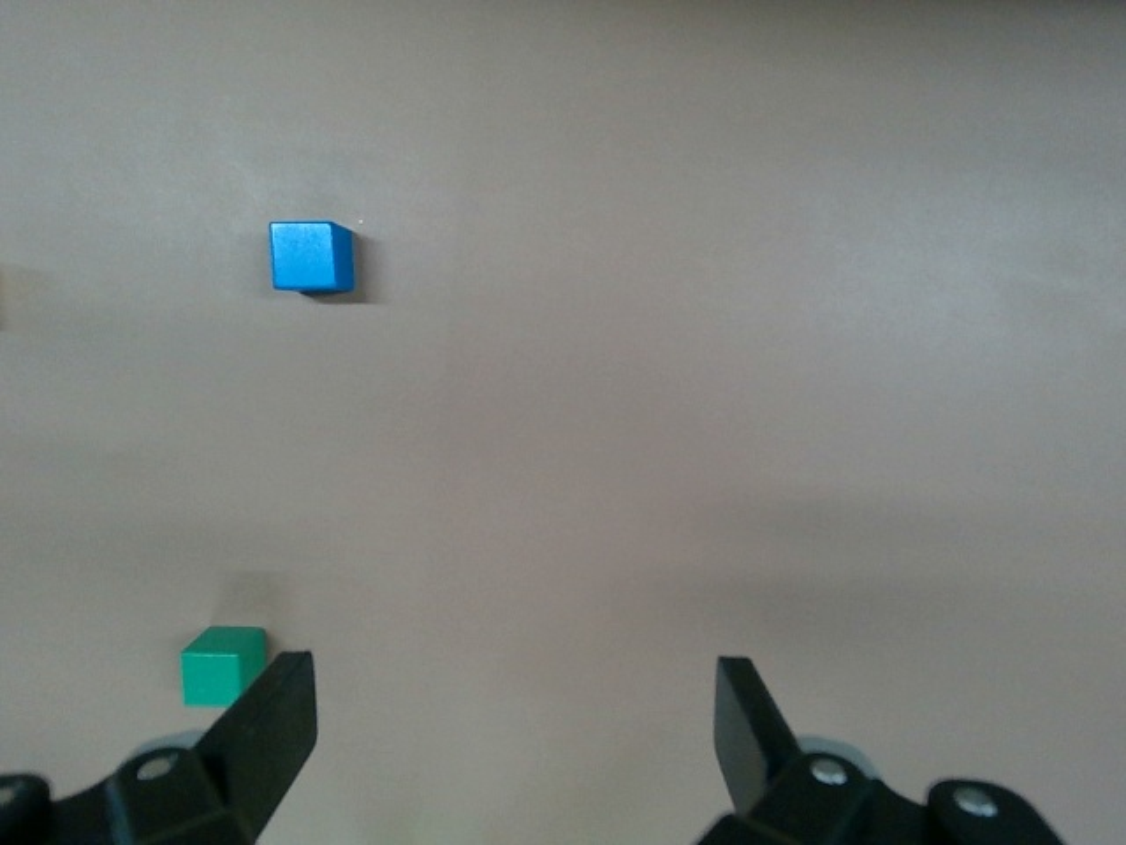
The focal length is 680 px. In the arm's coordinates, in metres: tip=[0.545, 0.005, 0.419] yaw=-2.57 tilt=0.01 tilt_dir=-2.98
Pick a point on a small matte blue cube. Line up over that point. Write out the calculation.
Small matte blue cube: pixel (310, 250)
Spot straight below the gripper: (543, 434)
Gap right in the picture ≈ -0.172 m
Gap up in the picture ≈ 0.150 m
Picture right, in the arm's axes = (cos(yaw), sin(yaw)) = (cos(-2.57), sin(-2.57)) = (-0.841, -0.541)
Picture up, in the arm's axes = (-sin(yaw), cos(yaw)) = (0.541, -0.841)
Move = gap right × picture right + gap up × picture up = -0.172 × (-0.841, -0.541) + 0.150 × (0.541, -0.841) = (0.226, -0.033) m
New position = tip + move = (0.545, 0.005) + (0.226, -0.033) = (0.771, -0.028) m
Length of the move = √(0.226² + (-0.033)²) = 0.228 m
Lined up to begin with (within 0.02 m)? 0.228 ≥ 0.02, so no
